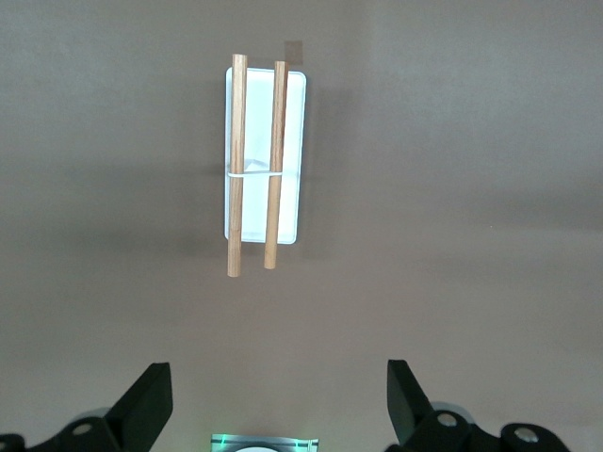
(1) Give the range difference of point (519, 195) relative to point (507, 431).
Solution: 44.8 centimetres more distance.
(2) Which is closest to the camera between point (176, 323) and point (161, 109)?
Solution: Point (161, 109) is in front.
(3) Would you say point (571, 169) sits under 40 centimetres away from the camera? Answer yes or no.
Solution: no
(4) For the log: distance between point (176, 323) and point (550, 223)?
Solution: It's about 60.9 centimetres.
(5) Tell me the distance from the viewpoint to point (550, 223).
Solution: Depth: 56.0 centimetres.
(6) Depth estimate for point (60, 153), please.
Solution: Somewhere near 50.6 centimetres.
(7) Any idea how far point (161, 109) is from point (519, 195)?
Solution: Around 53.3 centimetres.
